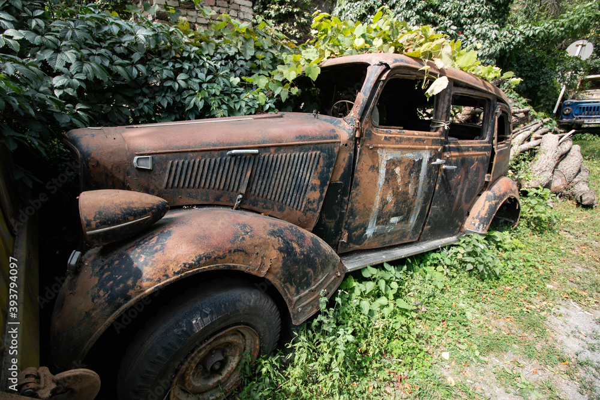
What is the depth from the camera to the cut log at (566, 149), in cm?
623.4
